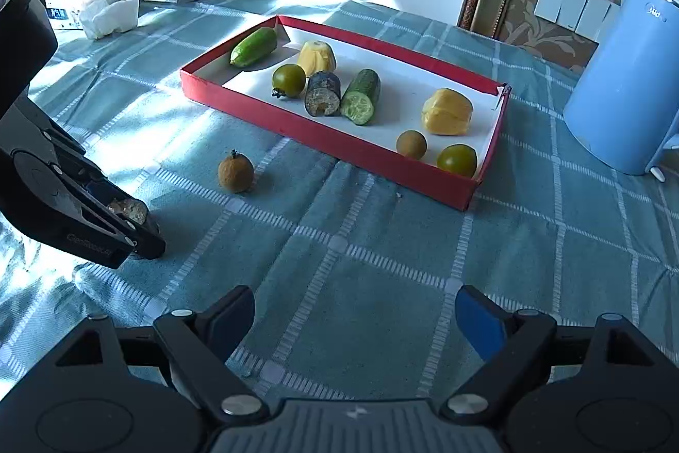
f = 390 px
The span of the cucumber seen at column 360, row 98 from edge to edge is 0.031m.
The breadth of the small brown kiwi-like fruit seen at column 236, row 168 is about 0.031m.
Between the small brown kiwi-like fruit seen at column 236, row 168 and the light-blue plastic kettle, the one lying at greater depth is the light-blue plastic kettle.
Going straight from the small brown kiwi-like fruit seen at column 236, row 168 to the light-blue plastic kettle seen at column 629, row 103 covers 0.427m.
